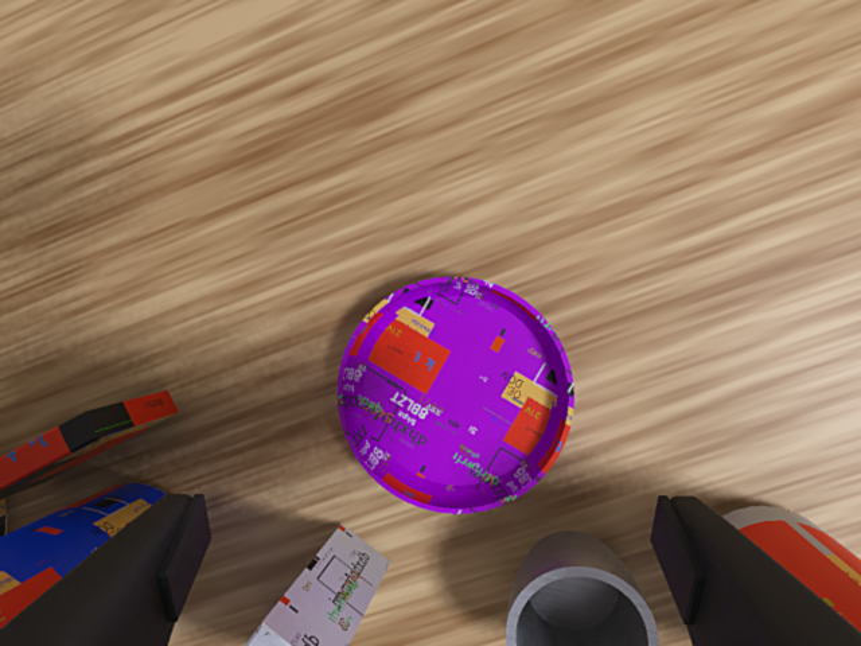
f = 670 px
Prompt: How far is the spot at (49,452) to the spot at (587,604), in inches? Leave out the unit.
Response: 8

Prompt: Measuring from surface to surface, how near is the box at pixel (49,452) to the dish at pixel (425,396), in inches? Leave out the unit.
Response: 3

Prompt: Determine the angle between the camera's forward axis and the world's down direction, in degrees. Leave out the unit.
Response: 8

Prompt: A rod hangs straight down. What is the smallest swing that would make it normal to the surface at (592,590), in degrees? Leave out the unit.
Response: 0

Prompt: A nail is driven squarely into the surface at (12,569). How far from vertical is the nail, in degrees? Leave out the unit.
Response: 90

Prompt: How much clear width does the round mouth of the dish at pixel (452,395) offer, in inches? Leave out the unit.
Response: 3

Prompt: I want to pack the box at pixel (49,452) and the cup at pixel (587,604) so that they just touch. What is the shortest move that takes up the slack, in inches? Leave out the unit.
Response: 6

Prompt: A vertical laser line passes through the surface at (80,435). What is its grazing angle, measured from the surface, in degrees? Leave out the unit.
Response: 89

